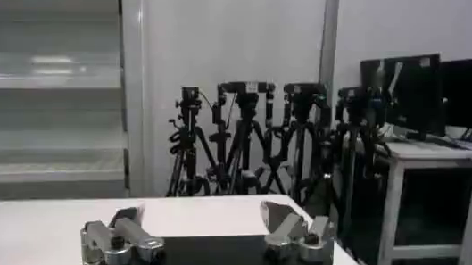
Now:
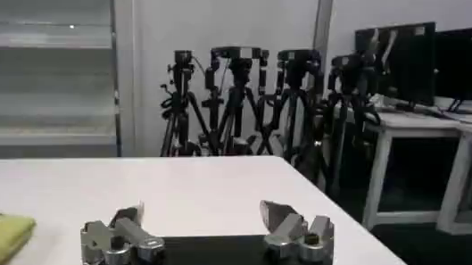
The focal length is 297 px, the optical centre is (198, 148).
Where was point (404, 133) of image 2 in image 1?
[417, 164]
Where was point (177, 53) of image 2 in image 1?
[184, 89]
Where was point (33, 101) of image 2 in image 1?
[46, 136]
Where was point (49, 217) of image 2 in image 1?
[54, 264]
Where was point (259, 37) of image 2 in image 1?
[265, 70]
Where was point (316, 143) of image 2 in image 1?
[325, 175]
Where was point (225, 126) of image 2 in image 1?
[232, 159]
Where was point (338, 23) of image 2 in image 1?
[343, 55]
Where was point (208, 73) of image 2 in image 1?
[215, 108]
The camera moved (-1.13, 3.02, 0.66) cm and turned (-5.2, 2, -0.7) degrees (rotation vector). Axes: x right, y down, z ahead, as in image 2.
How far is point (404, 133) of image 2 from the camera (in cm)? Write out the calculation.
Match in image 1: (417, 164)
Lens distortion: small
Without the rotation = (417, 164) rotated by (5.2, -2, 0.7) degrees = (401, 140)
Shift in y = 140 - 133 = 7 px, too small to triangulate
Estimated depth ≈ 131.1 cm
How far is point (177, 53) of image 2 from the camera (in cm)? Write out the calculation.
Match in image 1: (184, 89)
Lens distortion: small
Without the rotation = (184, 89) rotated by (5.2, -2, 0.7) degrees = (174, 60)
Shift in y = 60 - 53 = 7 px, too small to triangulate
Estimated depth ≈ 118.6 cm
